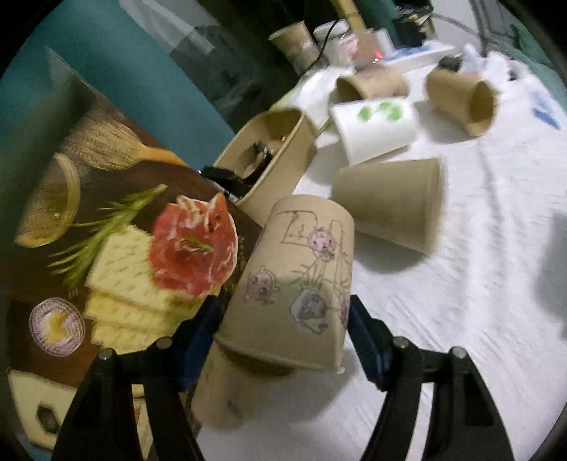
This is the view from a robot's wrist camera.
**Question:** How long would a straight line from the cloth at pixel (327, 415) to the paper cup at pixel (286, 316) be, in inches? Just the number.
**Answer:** 5.1

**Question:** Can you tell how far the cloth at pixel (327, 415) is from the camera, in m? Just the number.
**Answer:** 0.137

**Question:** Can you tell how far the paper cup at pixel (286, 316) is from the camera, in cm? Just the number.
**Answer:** 8.9

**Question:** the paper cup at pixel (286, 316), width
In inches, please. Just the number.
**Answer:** 2.1

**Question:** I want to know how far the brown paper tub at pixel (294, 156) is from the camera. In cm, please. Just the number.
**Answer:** 24.9

